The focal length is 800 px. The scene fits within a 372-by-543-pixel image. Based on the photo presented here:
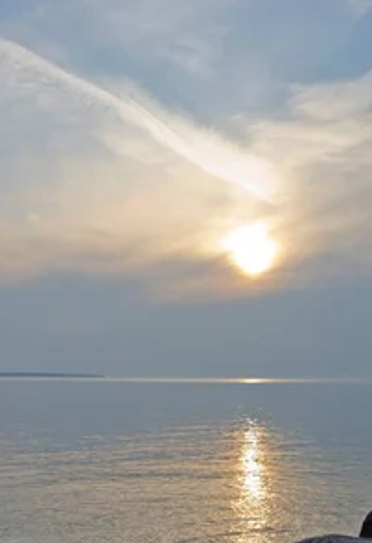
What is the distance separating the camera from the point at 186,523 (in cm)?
4403

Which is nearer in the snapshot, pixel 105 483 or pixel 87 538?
pixel 87 538

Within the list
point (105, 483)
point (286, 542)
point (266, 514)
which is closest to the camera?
point (286, 542)

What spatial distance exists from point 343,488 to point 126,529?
20.9 metres

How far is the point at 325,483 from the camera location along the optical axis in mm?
60054

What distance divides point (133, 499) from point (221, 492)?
7.29 m

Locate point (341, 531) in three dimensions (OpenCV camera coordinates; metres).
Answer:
(8.40, 14.13, 41.76)

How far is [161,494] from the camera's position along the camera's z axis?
54562 mm

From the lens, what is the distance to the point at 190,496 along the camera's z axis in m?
54.0

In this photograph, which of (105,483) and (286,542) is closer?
(286,542)

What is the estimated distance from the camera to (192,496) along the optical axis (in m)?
54.0

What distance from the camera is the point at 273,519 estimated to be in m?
45.1

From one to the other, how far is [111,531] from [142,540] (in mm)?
2593

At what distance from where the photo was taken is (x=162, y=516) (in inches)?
1810

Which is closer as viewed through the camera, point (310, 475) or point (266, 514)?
point (266, 514)

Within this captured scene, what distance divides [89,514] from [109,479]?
1504 cm

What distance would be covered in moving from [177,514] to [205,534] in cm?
553

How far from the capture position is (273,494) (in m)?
54.9

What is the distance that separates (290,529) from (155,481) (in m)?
20.1

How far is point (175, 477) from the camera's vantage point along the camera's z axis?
63569 millimetres

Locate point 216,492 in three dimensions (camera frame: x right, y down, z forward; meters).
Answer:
(2.13, 15.82, 55.71)

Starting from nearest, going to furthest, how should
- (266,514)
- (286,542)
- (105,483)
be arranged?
1. (286,542)
2. (266,514)
3. (105,483)

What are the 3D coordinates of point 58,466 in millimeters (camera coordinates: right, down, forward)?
(-10995, 16957, 68560)
